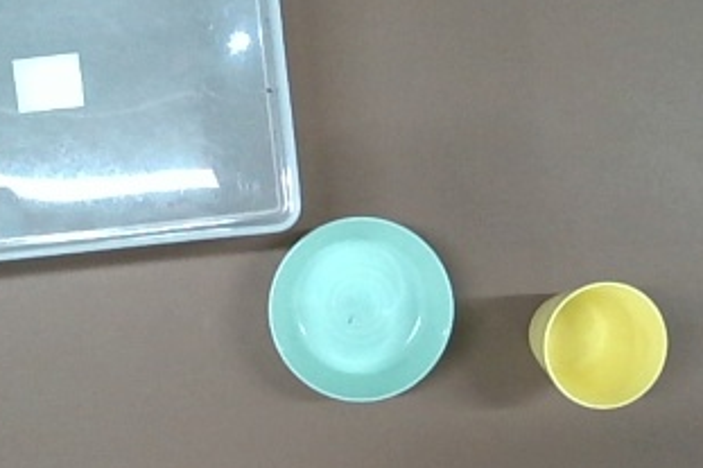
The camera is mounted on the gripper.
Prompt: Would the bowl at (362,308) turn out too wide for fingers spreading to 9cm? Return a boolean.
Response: true

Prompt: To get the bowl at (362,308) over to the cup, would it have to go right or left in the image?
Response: right

